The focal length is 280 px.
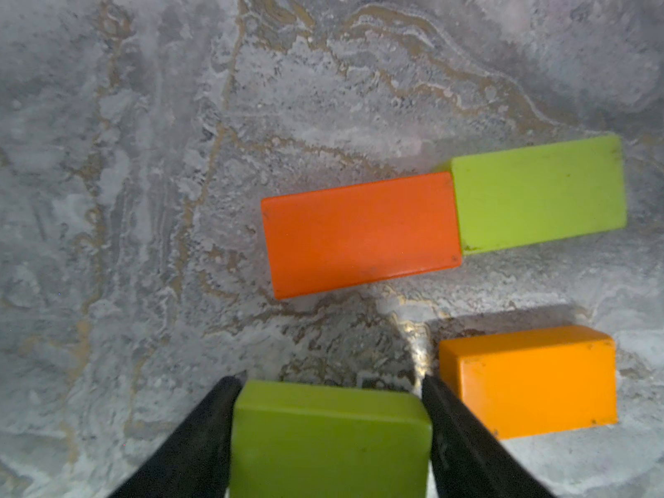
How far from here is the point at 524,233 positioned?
0.089 metres

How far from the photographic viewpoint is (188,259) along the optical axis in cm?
9.2

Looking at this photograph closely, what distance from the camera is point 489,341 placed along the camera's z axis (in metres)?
0.096

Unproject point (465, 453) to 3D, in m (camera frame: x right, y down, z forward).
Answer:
(0.032, 0.046, 0.069)

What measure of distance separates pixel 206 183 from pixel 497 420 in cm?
11.8

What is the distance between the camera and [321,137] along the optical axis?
92 millimetres

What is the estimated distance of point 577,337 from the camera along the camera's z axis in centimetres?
9.4

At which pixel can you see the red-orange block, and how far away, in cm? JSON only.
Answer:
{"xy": [360, 235], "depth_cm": 8.5}

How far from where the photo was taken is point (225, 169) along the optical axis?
9.0cm

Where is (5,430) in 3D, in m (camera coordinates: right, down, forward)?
(-0.104, 0.054, 0.091)

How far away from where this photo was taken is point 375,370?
100mm

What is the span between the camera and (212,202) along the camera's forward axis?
9.1cm

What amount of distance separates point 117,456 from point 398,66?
0.505 ft

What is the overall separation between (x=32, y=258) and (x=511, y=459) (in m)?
0.142

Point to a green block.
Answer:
(330,440)

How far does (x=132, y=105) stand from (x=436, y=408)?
5.02 inches
